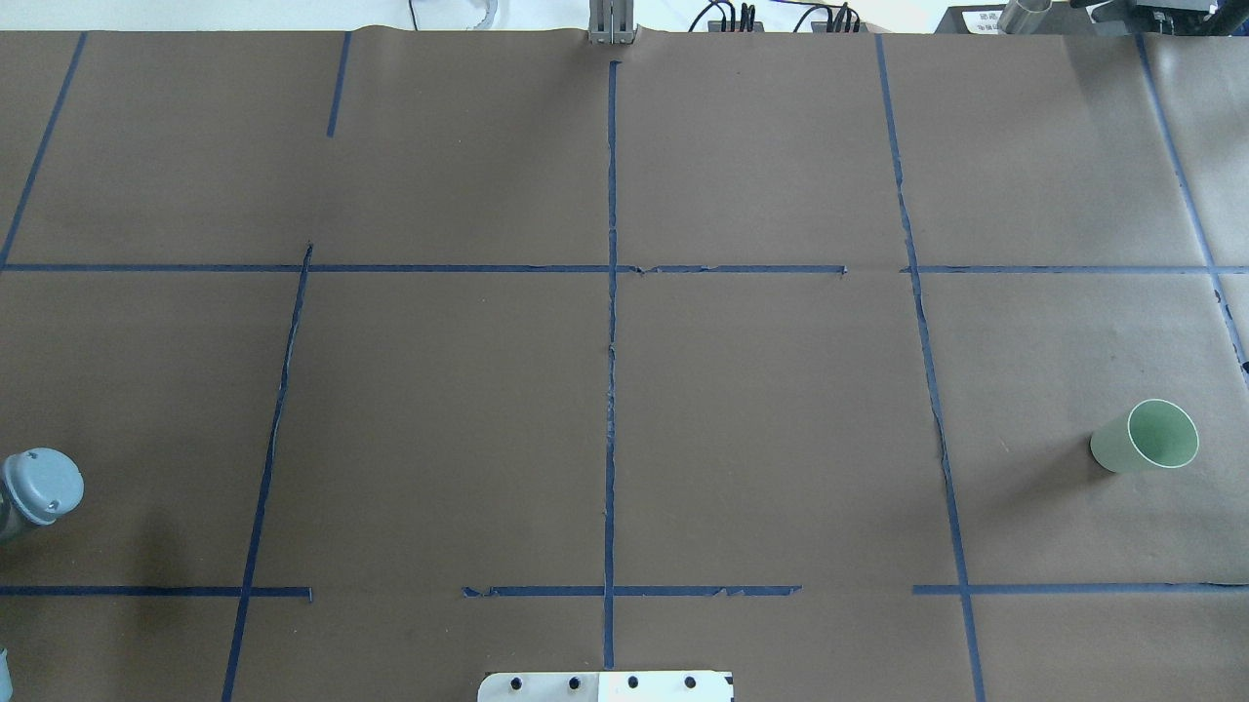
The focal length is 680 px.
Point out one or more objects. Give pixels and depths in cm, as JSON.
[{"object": "small metal cup", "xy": [1019, 18], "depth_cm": 107.7}, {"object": "aluminium frame post", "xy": [610, 21], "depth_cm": 99.2}]
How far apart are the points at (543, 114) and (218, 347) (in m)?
0.54
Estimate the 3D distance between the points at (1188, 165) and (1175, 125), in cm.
6.3
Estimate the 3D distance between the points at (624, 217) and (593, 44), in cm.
30.0
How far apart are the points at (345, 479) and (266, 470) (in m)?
0.10
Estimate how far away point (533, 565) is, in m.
0.76
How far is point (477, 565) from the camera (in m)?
0.77
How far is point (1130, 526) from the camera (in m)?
0.79
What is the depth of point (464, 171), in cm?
94.8
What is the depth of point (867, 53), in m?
1.03
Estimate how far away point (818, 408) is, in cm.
83.2
